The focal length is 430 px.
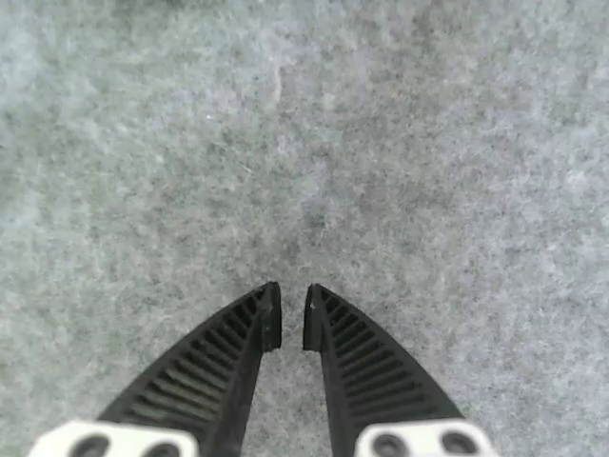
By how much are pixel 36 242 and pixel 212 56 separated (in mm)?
71

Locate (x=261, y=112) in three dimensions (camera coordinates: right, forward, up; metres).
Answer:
(-0.015, 0.126, 0.034)

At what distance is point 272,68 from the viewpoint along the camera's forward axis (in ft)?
0.415

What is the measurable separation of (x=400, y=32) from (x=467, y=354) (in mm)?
104

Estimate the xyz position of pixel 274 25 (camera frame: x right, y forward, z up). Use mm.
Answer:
(-11, 126, 60)

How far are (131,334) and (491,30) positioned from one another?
144mm

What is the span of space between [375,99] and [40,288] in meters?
0.110

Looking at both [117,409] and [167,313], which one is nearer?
[117,409]

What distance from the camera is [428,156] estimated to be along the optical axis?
0.135m

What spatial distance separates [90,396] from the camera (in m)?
0.121

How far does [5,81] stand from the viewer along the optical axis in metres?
0.115

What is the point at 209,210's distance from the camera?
125mm

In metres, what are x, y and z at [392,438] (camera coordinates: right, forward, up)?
(0.013, 0.073, -0.035)

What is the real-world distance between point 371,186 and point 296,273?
3.6cm

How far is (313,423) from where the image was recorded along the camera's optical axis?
13.2 cm

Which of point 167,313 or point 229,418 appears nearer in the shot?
point 229,418

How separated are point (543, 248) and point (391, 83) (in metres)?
0.074

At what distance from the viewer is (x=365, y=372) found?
9.2 cm

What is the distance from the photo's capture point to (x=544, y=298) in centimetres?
14.3

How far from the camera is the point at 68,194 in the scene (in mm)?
118

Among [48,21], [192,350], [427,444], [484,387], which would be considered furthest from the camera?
[484,387]

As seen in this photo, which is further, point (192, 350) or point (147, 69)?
point (147, 69)

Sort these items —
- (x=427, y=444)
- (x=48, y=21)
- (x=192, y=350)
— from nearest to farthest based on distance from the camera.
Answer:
1. (x=427, y=444)
2. (x=192, y=350)
3. (x=48, y=21)
